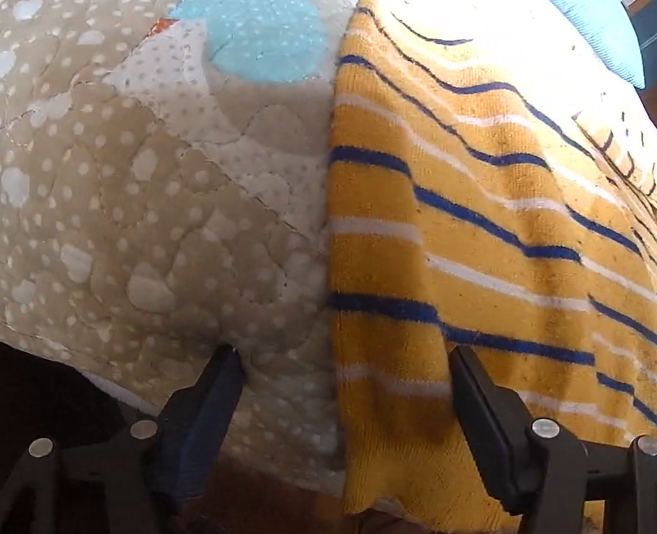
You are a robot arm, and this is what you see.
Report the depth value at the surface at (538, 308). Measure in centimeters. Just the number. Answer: 13.1
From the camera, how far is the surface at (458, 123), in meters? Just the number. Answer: 0.151
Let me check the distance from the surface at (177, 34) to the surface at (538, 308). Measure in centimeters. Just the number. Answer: 16.6
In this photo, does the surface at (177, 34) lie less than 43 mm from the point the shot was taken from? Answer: no
